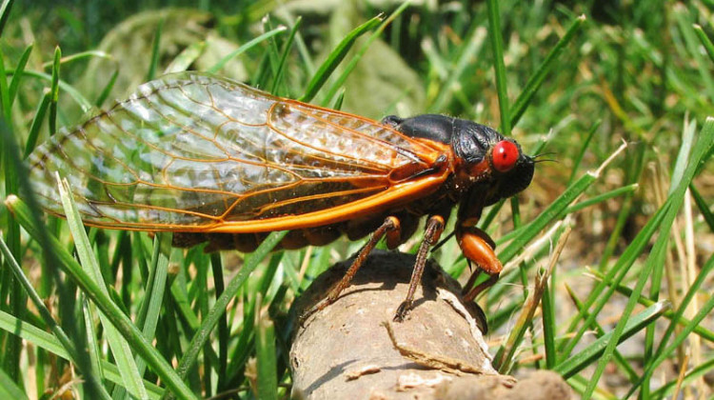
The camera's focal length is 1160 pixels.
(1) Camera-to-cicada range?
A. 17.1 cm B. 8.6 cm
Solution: B
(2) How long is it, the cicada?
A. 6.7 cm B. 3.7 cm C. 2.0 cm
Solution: B
